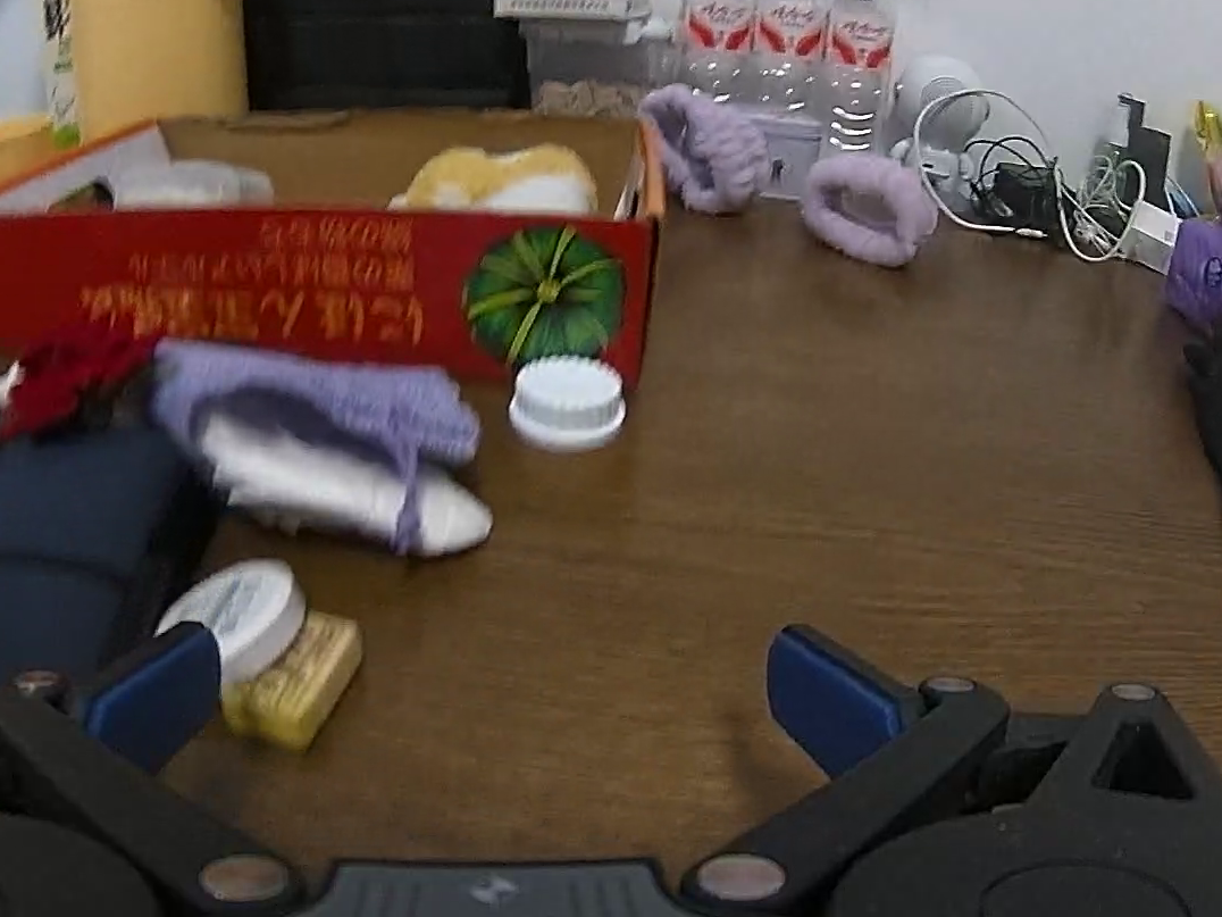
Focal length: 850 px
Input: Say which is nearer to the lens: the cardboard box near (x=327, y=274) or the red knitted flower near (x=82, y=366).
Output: the red knitted flower
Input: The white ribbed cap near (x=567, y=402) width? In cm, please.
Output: 3.9 cm
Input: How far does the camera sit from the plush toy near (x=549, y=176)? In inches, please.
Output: 16.1 in
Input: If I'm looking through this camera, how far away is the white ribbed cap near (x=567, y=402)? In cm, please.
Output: 28.4 cm
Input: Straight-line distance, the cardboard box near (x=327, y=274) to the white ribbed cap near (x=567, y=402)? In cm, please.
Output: 10.3 cm
